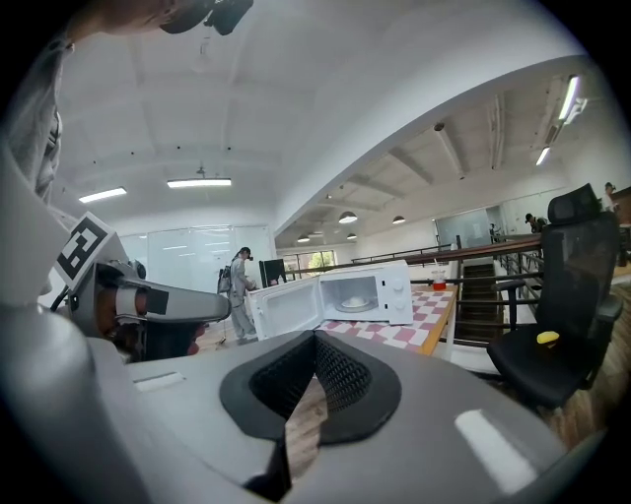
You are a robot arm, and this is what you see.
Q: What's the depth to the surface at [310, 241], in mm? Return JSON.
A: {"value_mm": 5695}
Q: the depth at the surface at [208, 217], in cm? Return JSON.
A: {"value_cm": 319.4}
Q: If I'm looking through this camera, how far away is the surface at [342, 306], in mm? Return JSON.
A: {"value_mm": 760}
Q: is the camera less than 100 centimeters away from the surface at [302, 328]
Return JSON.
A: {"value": true}
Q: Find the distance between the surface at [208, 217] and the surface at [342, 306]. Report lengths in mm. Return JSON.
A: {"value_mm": 3919}
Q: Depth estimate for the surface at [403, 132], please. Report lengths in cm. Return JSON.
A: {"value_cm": 108.6}
